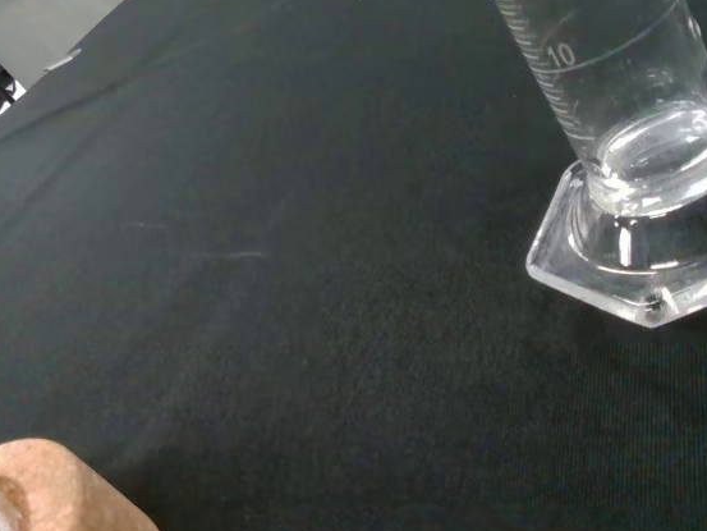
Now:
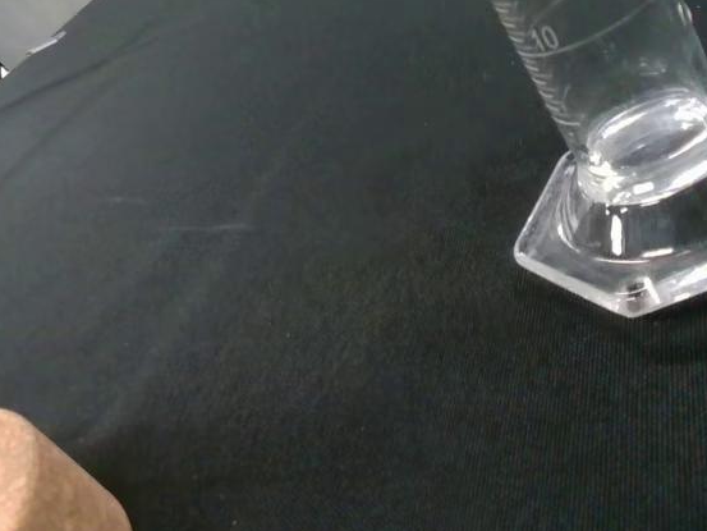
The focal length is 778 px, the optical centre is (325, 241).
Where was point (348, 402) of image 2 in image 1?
[362, 429]
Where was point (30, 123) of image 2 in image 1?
[50, 144]
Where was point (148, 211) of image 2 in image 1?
[170, 237]
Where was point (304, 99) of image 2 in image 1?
[316, 126]
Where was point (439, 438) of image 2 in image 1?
[446, 464]
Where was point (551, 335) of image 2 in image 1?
[548, 368]
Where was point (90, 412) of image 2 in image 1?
[122, 435]
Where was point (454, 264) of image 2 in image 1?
[459, 296]
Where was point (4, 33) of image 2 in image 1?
[18, 44]
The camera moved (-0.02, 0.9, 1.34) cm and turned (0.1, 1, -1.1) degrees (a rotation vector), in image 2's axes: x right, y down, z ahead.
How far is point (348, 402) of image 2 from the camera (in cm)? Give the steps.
Same point in image 1: (362, 429)
Lens distortion: small
Without the rotation = (362, 429) rotated by (-0.1, -1, 1.1) degrees = (345, 431)
Shift in y = 431 - 402 = 29 px
Pixels from centre = 431 - 241 = 190 px
Depth = (focal length * move down - pixels from centre * move ahead) / shift = (778 * 0.9 - 190 * 1.34) / 29 = (700.2 - 254.6) / 29 = 445.6 / 29 = 15.4 cm
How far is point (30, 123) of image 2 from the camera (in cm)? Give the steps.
Same point in image 1: (50, 144)
Lens distortion: small
Without the rotation = (50, 144) rotated by (-0.1, -1, 1.1) degrees = (37, 139)
Shift in y = 139 - 123 = 16 px
Pixels from centre = 139 - 241 = -102 px
Depth = (focal length * move down - pixels from centre * move ahead) / shift = (778 * 0.9 - (-102) * 1.34) / 16 = (700.2 - (-136.68)) / 16 = 836.88 / 16 = 52.3 cm
